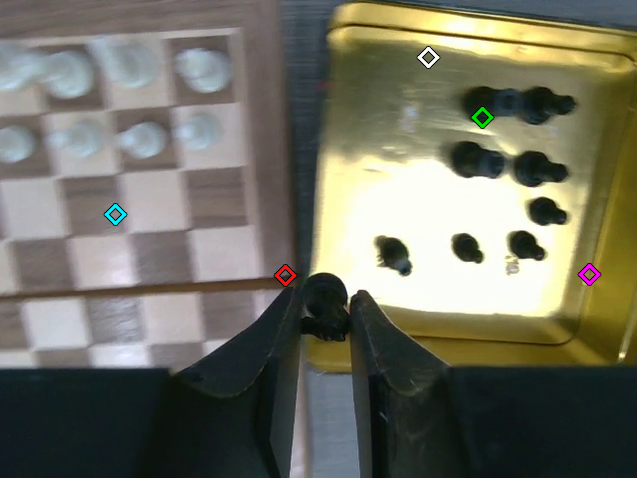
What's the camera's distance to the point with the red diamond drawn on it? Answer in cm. 22.6
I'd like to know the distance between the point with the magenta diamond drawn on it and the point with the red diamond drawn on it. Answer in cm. 17.9
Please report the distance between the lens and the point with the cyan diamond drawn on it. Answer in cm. 21.7
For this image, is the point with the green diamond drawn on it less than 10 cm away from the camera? No
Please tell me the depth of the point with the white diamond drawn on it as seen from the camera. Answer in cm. 22.1
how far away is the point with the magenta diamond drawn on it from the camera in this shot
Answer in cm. 24.9
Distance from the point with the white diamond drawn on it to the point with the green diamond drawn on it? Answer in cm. 4.2
